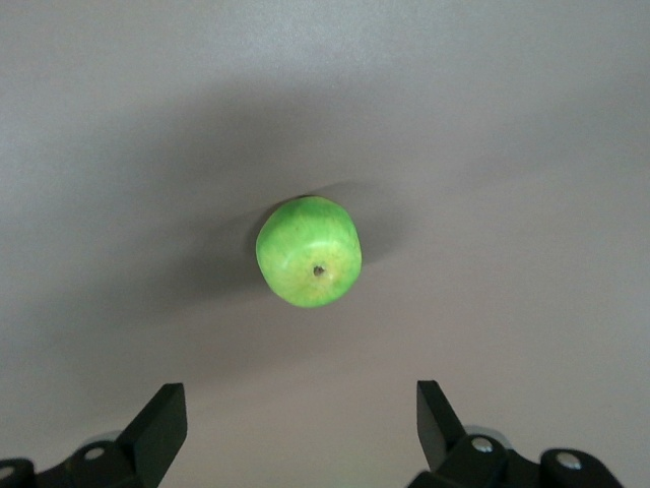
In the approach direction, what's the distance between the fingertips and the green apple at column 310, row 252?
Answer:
11.2 centimeters in the pointing direction.
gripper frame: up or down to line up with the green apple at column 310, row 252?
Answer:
Go up.
